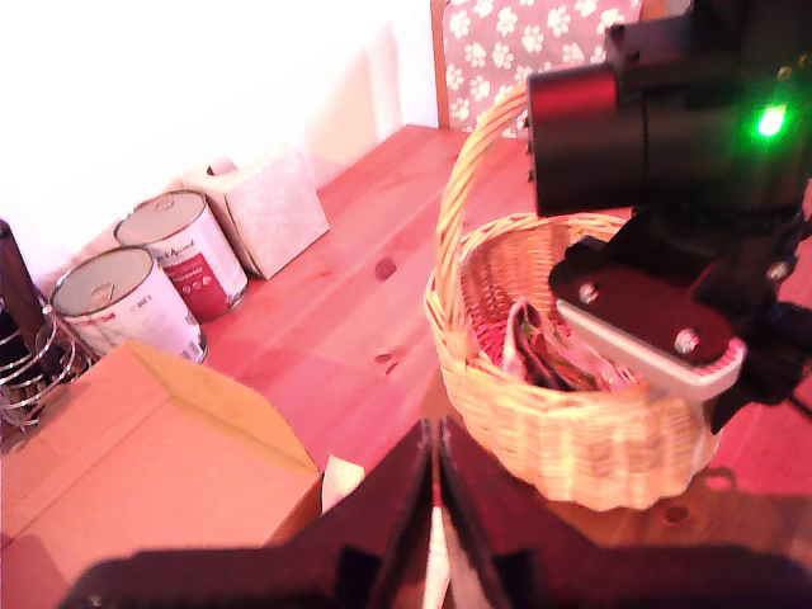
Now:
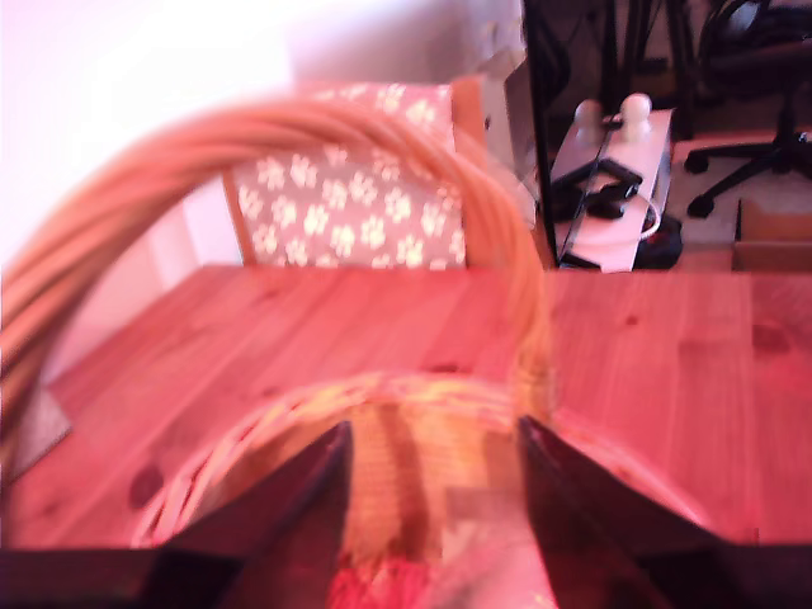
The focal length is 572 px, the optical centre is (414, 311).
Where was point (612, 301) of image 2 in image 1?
hidden
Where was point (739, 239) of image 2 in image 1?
out of view
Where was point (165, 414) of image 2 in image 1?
[391, 228]
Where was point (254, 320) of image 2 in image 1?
[450, 172]
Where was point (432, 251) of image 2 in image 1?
hidden
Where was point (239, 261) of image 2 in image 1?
[435, 125]
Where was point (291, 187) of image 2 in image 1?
[490, 68]
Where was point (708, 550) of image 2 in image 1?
on the gripper
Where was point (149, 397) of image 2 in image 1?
[378, 216]
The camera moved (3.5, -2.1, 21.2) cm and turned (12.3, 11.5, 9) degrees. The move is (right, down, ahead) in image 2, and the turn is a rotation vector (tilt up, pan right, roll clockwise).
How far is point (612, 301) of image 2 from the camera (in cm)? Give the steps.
Same point in image 1: hidden, so can't triangulate
Depth ≈ 47.7 cm
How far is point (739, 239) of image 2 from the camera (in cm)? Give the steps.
Same point in image 1: out of view, so can't triangulate
Depth ≈ 153.5 cm
